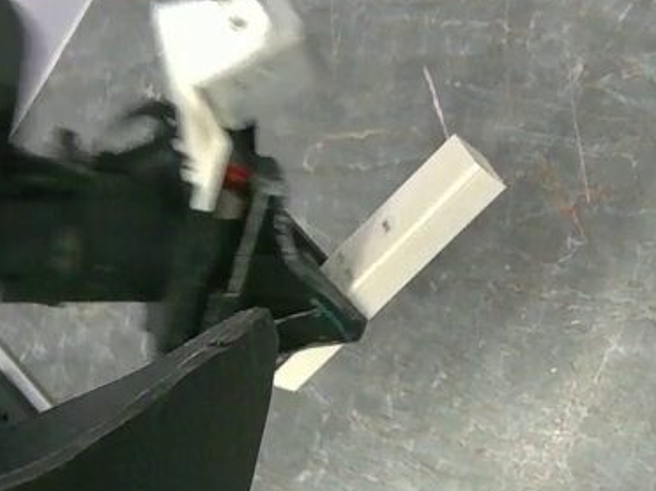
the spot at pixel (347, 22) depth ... 53cm
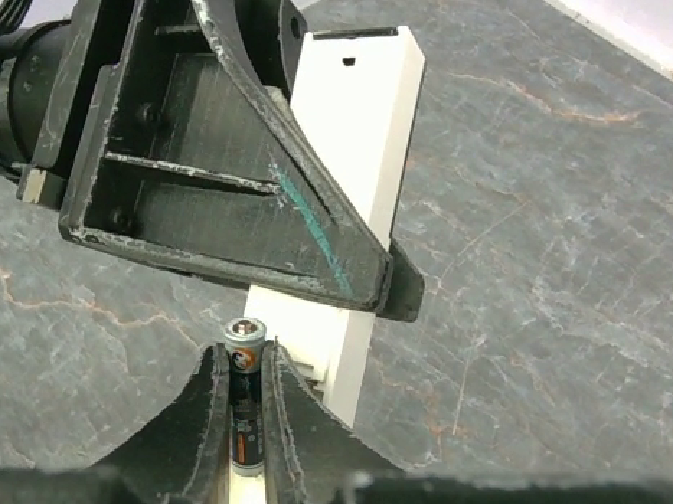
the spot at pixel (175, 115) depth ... 17cm
